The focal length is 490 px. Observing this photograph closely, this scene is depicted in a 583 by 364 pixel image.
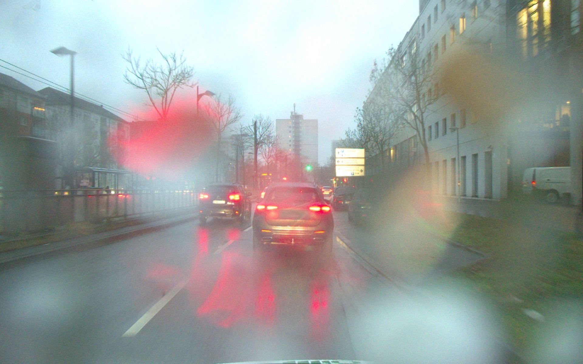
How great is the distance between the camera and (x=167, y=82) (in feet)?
79.9

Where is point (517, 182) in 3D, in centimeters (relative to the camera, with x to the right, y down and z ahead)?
(1401, 21, 3109)

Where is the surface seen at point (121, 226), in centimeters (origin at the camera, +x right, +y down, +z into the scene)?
(-545, 142, 1532)

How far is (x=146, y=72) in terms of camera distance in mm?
22247

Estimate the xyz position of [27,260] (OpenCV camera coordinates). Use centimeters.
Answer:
(-514, 148, 937)

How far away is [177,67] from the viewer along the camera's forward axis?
2310cm

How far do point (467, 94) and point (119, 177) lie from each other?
31691 mm

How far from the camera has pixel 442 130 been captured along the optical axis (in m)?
43.9

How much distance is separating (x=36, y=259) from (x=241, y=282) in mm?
4000

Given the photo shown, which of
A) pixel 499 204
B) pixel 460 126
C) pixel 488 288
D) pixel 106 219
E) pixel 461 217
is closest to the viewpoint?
pixel 488 288

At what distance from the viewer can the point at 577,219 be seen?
9.50 metres

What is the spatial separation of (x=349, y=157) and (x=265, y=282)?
36.9 m

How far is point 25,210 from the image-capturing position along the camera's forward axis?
10.6 metres

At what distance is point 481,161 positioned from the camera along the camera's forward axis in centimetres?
3353

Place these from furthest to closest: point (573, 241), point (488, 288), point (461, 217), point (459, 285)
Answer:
point (461, 217) > point (573, 241) > point (459, 285) > point (488, 288)

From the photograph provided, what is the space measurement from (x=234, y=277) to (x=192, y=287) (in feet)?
9.14

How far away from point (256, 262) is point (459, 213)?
12.3 meters

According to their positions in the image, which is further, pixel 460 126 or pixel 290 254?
pixel 460 126

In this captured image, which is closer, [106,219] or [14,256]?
[14,256]

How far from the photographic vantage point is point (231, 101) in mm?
33294

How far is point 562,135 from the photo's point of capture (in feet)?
101

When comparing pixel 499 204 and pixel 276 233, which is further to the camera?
pixel 499 204

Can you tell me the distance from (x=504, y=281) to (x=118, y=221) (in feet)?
39.9
